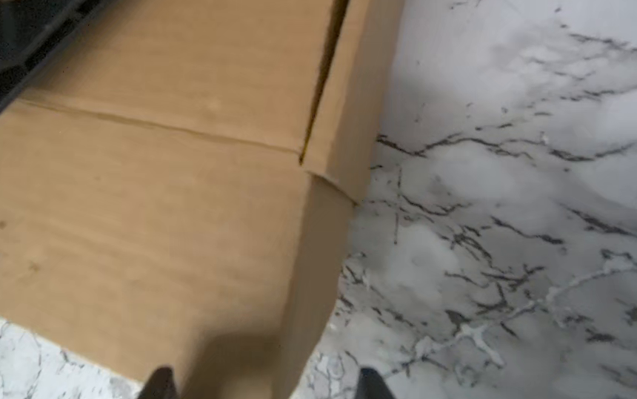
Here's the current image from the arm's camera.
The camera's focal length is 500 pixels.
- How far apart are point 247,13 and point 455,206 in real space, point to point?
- 0.074 metres
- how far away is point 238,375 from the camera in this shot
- 0.101 metres
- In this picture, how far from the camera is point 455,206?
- 0.141 metres
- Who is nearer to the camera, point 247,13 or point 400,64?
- point 247,13
